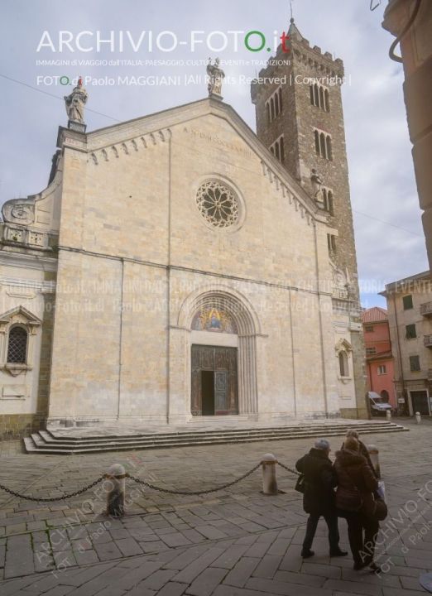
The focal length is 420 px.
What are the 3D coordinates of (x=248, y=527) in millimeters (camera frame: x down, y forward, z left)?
(3238, 5941, -461)

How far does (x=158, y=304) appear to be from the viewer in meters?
18.4

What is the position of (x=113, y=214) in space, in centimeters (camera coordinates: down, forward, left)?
(-362, 1834, 445)

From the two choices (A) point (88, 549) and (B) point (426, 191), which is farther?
(A) point (88, 549)

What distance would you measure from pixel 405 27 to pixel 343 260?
1067 inches

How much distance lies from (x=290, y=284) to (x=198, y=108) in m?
10.4

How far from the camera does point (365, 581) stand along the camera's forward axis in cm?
426

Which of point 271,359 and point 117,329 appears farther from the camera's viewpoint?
point 271,359

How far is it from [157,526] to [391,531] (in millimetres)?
3207

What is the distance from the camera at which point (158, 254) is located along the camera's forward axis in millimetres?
19000

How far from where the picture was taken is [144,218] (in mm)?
19047

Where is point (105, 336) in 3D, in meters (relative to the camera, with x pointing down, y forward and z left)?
(1.54, 16.86, 4.42)

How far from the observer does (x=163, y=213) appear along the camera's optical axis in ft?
64.5

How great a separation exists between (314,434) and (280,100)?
85.2 ft

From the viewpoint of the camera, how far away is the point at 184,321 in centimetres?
1880

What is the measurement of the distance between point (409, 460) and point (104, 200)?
1495cm

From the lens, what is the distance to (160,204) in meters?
19.7

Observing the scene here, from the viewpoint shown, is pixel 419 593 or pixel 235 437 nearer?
pixel 419 593

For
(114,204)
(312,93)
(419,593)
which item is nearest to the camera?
(419,593)

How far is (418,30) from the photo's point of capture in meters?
3.41

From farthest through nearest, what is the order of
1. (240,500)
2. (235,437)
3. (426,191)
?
(235,437), (240,500), (426,191)

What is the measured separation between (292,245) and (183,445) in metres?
13.3

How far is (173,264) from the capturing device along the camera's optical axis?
19.1m
